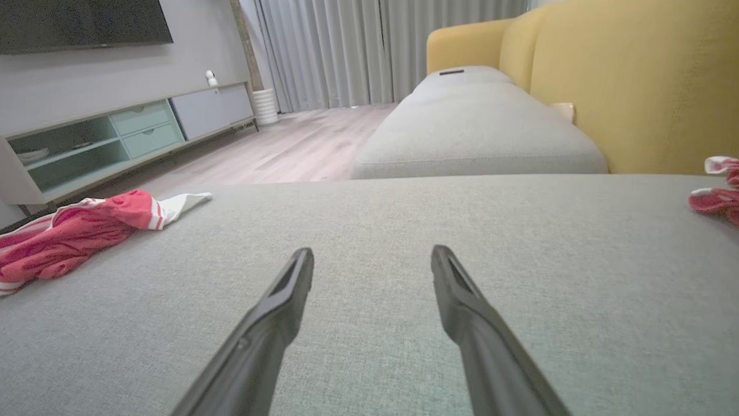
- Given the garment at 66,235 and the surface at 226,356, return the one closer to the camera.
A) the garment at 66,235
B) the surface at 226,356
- B
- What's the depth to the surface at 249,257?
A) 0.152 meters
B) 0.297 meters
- B
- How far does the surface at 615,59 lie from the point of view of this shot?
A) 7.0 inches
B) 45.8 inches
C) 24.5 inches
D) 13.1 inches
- C
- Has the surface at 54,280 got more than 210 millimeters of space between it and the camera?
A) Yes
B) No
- A
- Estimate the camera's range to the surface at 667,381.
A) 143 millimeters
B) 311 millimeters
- A
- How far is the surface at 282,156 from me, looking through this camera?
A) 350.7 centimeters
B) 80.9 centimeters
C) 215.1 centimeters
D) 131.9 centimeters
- C
